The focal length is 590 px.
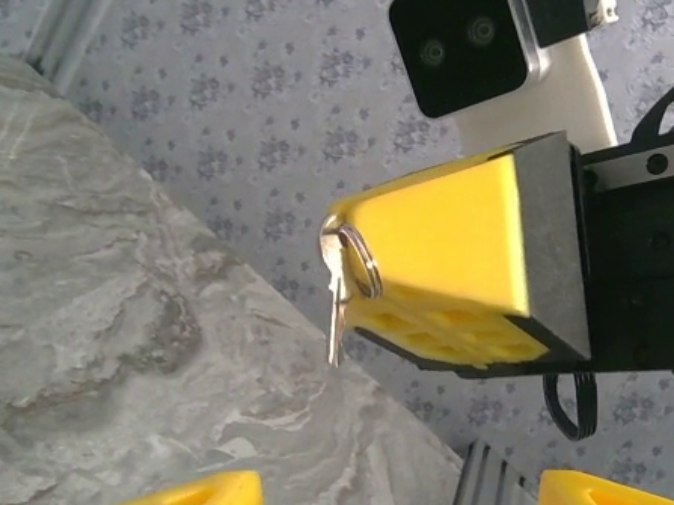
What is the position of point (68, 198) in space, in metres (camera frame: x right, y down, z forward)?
(-0.257, -0.052, 0.596)

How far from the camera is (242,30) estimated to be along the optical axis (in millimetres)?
722

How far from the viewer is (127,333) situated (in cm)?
50.6

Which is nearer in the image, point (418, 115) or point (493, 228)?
point (493, 228)

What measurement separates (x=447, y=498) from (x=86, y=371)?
0.37 meters

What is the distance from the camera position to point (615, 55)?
58.6 cm

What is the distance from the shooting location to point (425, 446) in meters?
0.64

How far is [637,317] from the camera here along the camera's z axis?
150 millimetres

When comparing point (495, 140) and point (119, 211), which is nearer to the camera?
point (495, 140)

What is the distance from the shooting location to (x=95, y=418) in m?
0.42

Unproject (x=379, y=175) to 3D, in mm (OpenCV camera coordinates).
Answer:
(51, -90, 703)

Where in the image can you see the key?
(337,318)

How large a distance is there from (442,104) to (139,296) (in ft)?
1.38

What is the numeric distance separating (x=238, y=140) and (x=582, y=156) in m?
0.62

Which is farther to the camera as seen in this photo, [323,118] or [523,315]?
[323,118]

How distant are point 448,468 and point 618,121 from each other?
41.6cm

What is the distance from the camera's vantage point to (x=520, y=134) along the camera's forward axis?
19.5cm

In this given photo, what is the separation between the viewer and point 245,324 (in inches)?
24.18
